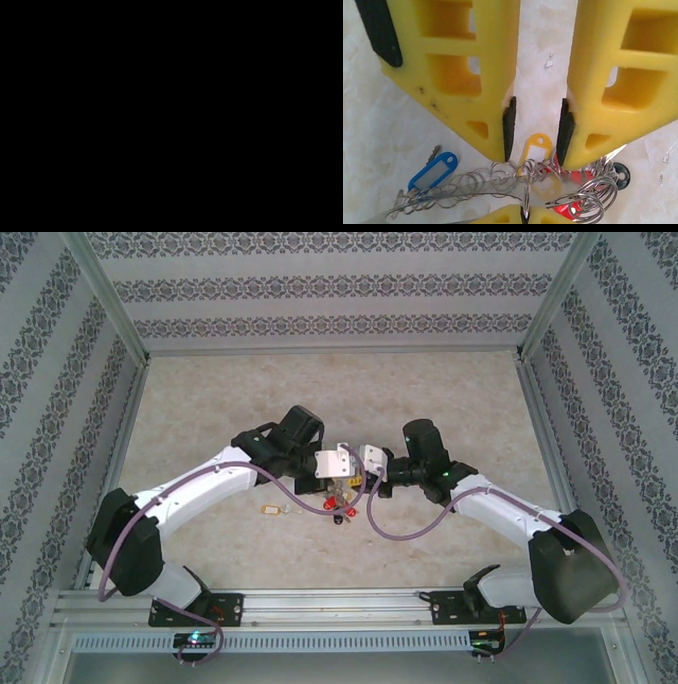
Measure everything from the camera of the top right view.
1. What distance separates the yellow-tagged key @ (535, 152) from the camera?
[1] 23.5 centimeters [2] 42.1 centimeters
1
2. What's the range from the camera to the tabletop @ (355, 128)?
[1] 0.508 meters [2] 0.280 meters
2
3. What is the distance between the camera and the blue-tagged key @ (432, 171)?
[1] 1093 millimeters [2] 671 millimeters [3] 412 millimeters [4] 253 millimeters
4
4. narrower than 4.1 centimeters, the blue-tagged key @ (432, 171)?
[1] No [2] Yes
2
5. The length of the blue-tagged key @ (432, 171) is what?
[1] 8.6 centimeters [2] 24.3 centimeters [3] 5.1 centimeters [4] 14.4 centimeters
3
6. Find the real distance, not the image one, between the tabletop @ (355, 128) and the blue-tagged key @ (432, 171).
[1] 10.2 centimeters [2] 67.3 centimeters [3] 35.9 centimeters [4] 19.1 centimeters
1
